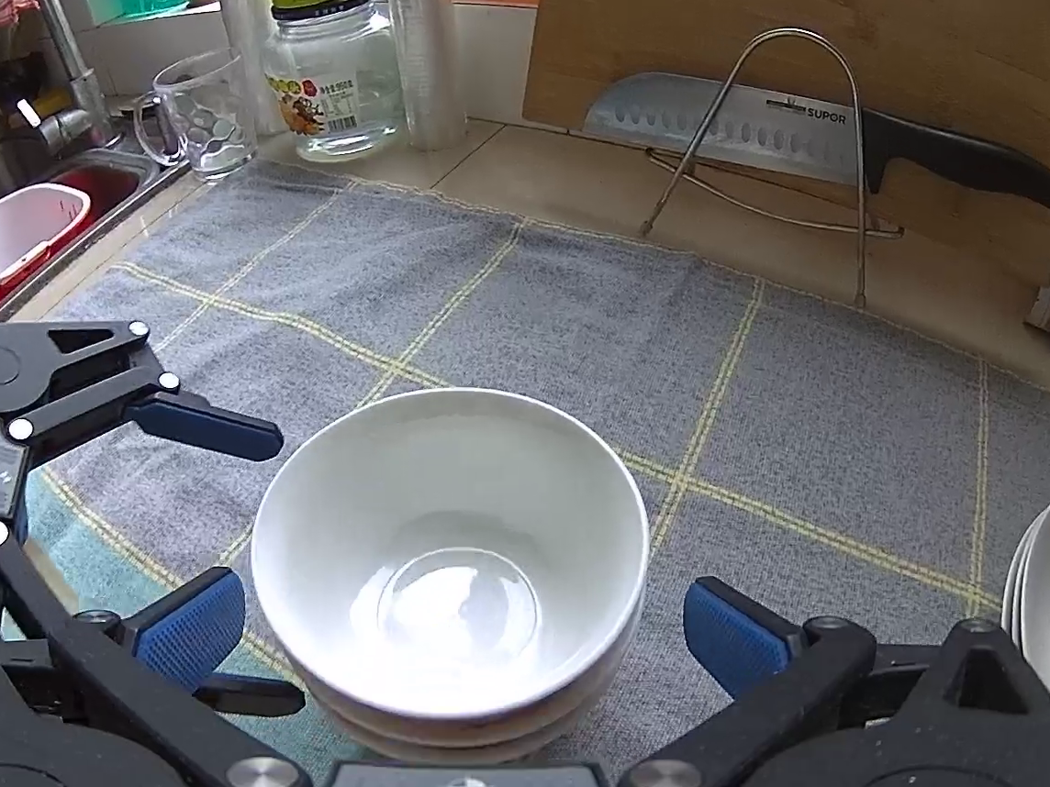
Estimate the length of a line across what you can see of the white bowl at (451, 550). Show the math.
True size ≈ 10.8 cm
Edges: (251, 554), (647, 554)
Size in pixels = 647 - 251 = 396 px
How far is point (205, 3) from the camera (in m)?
0.64
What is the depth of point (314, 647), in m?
0.18
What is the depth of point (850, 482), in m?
0.28
